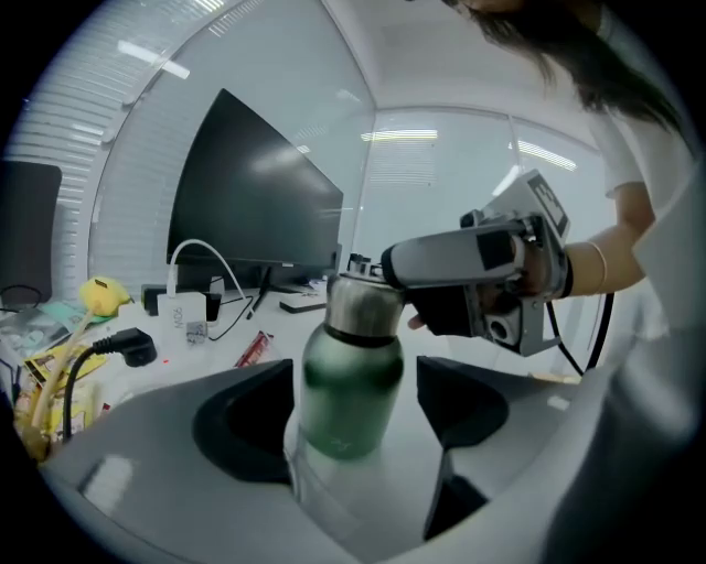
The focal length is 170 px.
Estimate the camera's range to the spot at pixel (473, 258). I need it in centimeters.
Answer:
7.0
Report the depth value at the spot at pixel (439, 238). I need it in centimeters.
Answer:
7.1
Please report the distance between the lens and the spot at pixel (374, 196). I need it in centimeters.
Answer:
115.2
Tell me the distance from the viewpoint to the spot at pixel (398, 161). I need it in centimeters.
Answer:
106.5
What's the camera depth reading for the spot at pixel (231, 321), in centimeters?
Answer:
27.6
Which sits further from the lens, the spot at pixel (412, 357) or the spot at pixel (404, 271)?
Answer:
spot at pixel (412, 357)
Between the spot at pixel (412, 357) and the spot at pixel (404, 271), what's the distance, in centimeters?
Answer:
26.1
